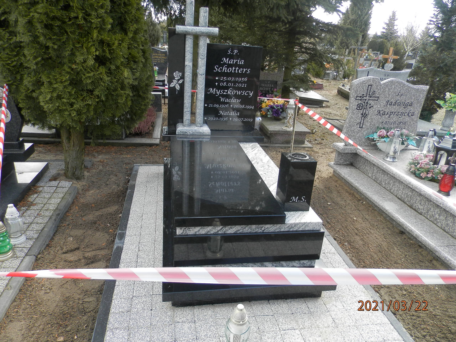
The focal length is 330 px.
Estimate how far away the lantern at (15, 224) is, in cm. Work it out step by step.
Edge pixels: (8, 204), (21, 243)
Real size ≈ 26.3 cm
Size in pixels = √((21 - 8)² + (243 - 204)²) = 41 px
Distance = focal length × real size / size in pixels = 330 × 26.3 / 41 = 211.7 cm
